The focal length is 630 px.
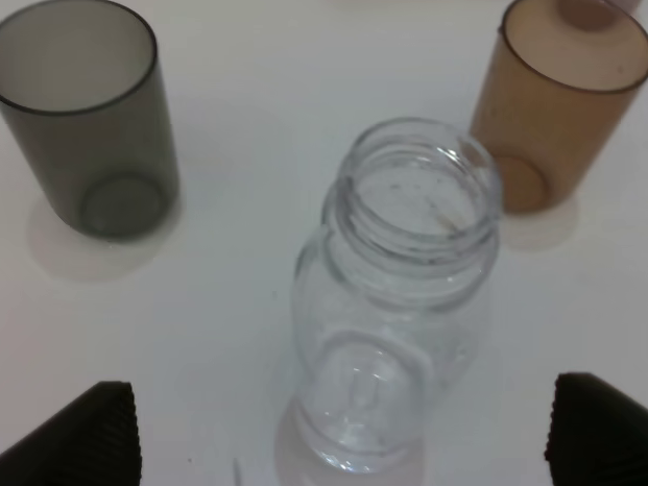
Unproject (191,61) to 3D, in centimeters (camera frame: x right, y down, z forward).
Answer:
(-8.0, -11.0, 38.3)

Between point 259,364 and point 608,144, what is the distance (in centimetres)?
23.5

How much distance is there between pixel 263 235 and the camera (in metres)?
0.316

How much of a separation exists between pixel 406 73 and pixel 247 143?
0.112m

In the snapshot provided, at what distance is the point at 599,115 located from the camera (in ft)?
0.898

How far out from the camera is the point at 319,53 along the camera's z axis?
394 mm

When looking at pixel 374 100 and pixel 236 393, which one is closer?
pixel 236 393

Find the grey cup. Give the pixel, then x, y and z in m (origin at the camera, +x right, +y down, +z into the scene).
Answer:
(87,116), at (-0.090, -0.048, 0.241)

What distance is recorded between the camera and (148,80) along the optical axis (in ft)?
0.802

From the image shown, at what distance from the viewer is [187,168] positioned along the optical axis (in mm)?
337

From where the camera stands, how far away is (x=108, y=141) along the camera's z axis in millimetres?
257

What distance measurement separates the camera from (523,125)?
297 millimetres

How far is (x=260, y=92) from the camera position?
37.2 cm

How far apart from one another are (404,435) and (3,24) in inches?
8.94

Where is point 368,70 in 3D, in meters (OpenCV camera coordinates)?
(0.027, -0.106, 0.388)

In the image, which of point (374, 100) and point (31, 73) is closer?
point (31, 73)

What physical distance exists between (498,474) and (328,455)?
68mm

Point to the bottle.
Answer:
[399,304]
